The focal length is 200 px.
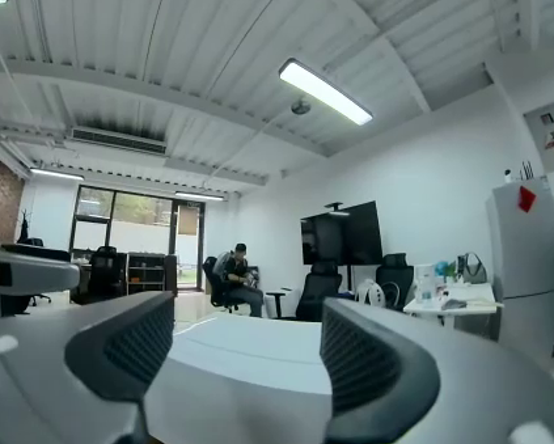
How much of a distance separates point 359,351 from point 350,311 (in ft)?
0.052

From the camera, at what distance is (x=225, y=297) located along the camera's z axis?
267.9cm

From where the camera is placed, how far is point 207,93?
198.9 cm

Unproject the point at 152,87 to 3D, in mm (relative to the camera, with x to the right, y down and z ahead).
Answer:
(-1418, -1547, 1684)

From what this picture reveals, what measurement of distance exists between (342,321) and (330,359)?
21 mm

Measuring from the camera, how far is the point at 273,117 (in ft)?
8.309

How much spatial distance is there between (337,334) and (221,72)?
2421 mm

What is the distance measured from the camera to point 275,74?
182.4 cm

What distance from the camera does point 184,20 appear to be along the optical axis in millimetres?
1073

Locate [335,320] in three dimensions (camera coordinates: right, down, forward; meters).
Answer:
(0.025, 0.041, 0.081)

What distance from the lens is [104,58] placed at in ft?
3.803

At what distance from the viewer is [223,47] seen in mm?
1436

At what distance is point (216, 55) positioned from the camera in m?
1.515

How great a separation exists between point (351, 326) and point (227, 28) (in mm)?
2164

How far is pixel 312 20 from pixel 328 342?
217.1 cm

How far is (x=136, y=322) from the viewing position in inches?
2.27

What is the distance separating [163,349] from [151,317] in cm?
2.0

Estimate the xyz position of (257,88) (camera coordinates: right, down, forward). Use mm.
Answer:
(-195, -1574, 2014)
